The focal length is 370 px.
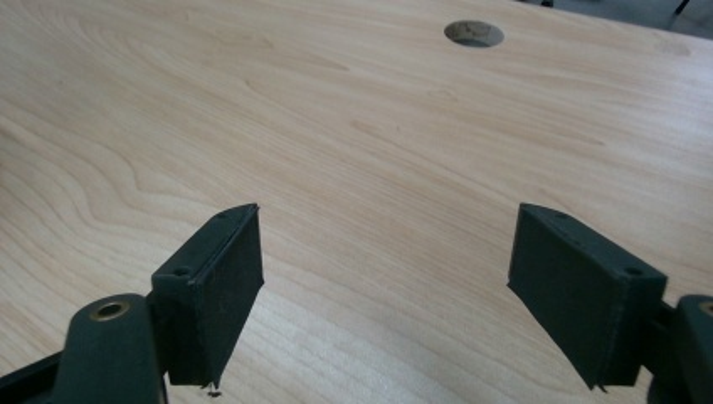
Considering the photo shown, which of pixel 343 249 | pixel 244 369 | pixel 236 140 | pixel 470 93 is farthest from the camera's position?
pixel 470 93

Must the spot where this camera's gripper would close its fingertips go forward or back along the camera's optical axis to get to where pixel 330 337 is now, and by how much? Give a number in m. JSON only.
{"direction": "forward", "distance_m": 0.036}

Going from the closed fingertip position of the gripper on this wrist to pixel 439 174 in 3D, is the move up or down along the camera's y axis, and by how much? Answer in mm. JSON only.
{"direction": "up", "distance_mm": 22}

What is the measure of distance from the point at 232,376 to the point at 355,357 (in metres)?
0.048

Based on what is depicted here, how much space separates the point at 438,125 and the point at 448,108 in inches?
0.73

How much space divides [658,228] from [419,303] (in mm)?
126

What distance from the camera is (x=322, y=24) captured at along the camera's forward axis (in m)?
0.314

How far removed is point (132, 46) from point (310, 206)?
23.2 cm

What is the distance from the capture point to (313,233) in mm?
180

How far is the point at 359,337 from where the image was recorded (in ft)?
0.486

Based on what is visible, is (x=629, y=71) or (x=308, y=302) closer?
(x=308, y=302)

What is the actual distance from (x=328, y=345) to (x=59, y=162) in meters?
0.194

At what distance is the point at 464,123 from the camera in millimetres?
227

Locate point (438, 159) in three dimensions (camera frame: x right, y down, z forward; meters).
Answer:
(0.047, -0.024, 0.209)

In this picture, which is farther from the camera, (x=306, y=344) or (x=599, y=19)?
(x=599, y=19)

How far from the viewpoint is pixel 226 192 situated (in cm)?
19.7

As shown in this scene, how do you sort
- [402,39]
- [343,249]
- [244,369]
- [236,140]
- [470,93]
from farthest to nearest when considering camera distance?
[402,39] > [470,93] > [236,140] > [343,249] > [244,369]

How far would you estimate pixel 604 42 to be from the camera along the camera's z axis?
29.0 cm

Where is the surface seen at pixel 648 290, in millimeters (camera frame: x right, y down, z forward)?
(52, 16, 65)

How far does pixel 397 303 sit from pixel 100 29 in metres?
0.349

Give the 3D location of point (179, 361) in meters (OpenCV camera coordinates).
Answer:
(-0.033, 0.030, 0.068)

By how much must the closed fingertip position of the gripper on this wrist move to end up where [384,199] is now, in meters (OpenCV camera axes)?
(0.006, -0.008, 0.079)

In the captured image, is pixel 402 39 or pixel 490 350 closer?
pixel 490 350

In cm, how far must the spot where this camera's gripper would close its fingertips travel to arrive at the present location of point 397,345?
6.2

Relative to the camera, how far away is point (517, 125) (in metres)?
0.226

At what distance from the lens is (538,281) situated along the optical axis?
89 mm

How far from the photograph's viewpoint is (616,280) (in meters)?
0.066
